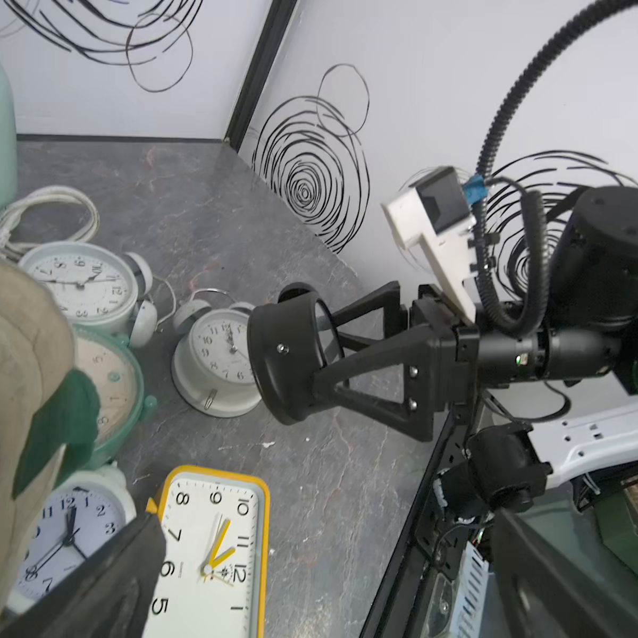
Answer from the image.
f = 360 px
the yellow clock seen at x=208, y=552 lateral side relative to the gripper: Left.
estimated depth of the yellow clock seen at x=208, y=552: 0.297 meters.
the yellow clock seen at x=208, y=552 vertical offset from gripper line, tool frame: 0.206 meters down.
